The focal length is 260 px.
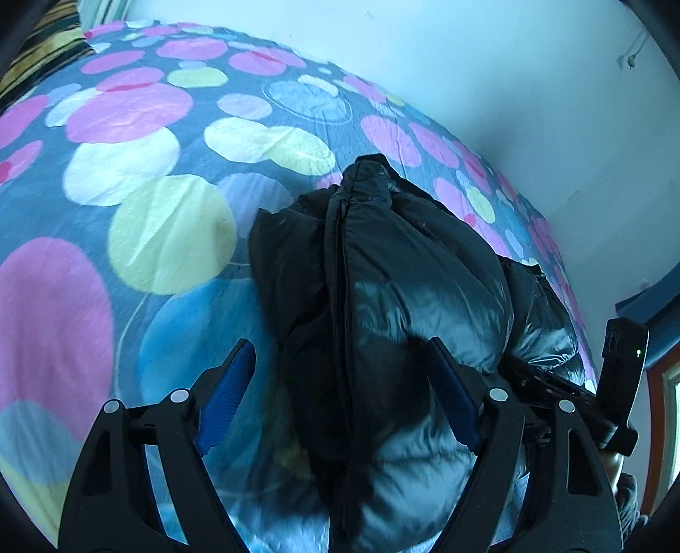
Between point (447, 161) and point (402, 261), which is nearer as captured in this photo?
point (402, 261)

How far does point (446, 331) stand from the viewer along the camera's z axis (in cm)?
13.2

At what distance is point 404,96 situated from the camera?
63.6 centimetres

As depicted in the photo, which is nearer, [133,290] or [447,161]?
[133,290]

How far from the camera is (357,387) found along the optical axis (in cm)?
10.8

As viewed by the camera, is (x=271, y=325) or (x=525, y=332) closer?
(x=271, y=325)

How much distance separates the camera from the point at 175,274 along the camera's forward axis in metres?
0.14

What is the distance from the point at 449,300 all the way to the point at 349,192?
0.09m

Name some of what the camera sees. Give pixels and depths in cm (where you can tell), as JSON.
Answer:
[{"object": "spotted cover", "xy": [140, 204], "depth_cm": 14.7}, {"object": "white wall", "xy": [468, 64]}, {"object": "shiny black puffer jacket", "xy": [408, 272], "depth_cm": 13.1}]

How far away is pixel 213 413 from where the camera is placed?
0.07m

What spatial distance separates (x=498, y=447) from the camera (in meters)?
0.05

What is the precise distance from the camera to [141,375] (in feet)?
0.33

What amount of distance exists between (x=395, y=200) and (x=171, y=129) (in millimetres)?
234

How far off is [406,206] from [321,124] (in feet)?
0.80

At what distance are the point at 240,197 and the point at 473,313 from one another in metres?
0.19

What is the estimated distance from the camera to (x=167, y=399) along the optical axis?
0.07 meters

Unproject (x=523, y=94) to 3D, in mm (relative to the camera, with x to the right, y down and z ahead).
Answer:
(595, -585, 541)

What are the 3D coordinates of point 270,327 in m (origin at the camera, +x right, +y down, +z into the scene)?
(-0.041, 0.032, 0.150)
